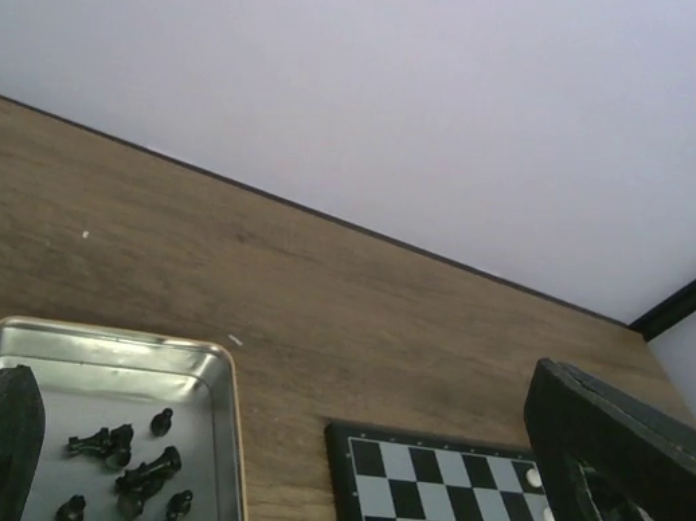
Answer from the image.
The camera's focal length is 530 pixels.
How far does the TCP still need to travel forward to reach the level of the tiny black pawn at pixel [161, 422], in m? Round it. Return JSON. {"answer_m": 0.23}
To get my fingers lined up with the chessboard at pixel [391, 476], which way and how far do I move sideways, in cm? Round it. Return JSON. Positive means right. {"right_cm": 10}
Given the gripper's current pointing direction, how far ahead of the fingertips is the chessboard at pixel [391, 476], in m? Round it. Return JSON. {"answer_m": 0.24}
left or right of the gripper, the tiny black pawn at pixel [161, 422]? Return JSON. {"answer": "left"}
